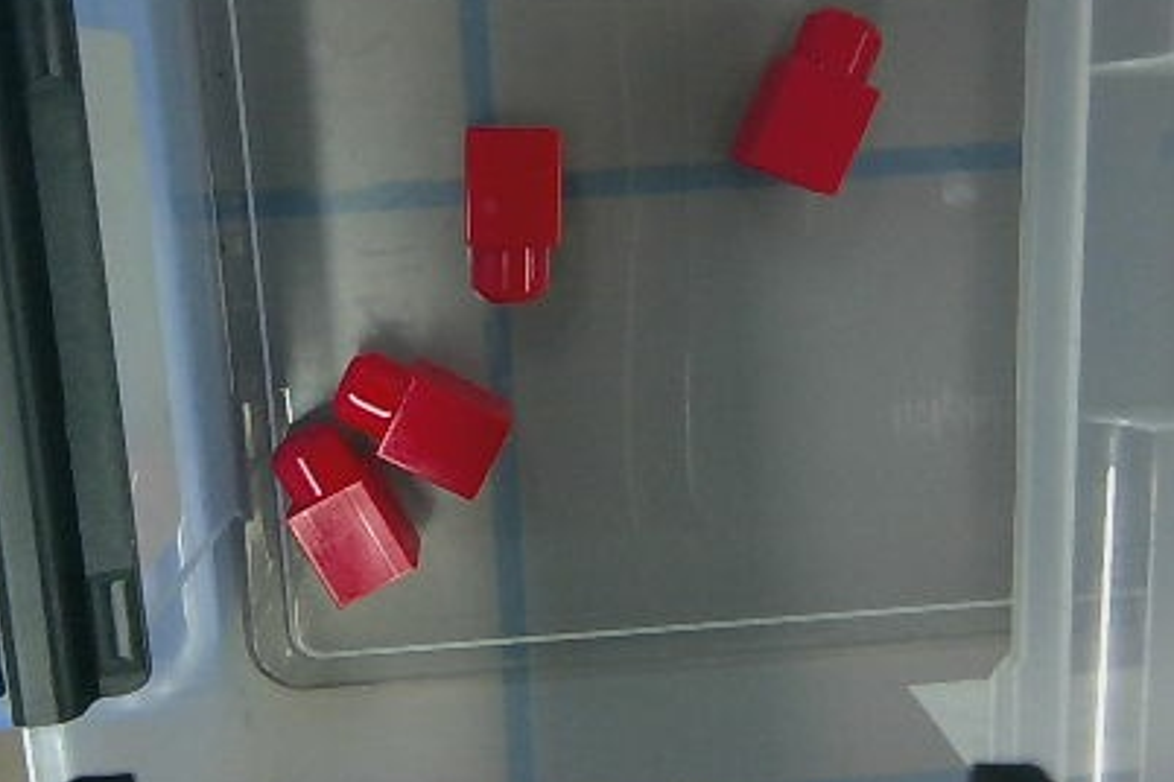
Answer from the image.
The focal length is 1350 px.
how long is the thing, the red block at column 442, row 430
57 millimetres
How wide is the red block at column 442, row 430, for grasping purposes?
34 millimetres
